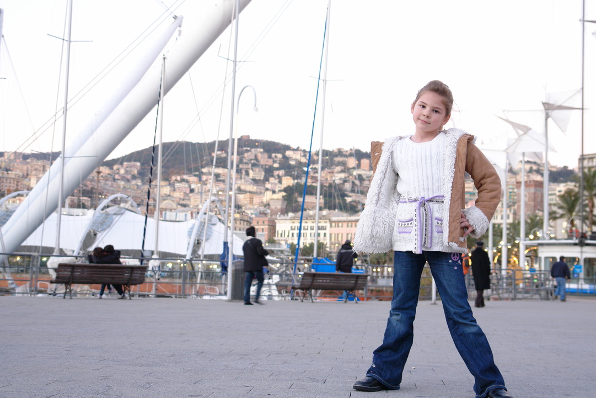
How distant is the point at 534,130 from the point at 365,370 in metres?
43.7

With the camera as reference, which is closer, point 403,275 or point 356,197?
point 403,275

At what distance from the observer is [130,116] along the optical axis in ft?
78.2

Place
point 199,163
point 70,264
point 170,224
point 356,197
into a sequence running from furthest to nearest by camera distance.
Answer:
point 170,224, point 356,197, point 199,163, point 70,264

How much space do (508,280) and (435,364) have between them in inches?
798

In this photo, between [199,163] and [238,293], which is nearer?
[238,293]

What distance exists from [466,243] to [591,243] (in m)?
33.6

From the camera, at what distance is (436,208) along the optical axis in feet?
12.2

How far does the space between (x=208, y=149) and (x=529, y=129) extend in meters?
23.0

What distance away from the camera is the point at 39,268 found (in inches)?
619

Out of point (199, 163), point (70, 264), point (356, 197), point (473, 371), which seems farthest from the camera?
point (356, 197)

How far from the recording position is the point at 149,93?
24.1 meters

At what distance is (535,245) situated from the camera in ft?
128

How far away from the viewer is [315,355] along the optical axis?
5510 mm

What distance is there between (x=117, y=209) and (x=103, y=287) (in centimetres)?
3469

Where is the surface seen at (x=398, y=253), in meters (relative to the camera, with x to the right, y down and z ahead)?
(0.58, 0.31, 3.83)

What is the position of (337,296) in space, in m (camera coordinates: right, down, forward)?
(1.14, 2.80, 19.08)

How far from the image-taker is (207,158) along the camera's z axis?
28.5 meters

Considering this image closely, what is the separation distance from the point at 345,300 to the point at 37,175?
82.4ft

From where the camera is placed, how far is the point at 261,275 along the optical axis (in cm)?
1405

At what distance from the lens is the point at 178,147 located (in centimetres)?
3197

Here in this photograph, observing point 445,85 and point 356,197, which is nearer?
point 445,85

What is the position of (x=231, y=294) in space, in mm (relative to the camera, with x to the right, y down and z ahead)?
(-1527, 2184, 15256)
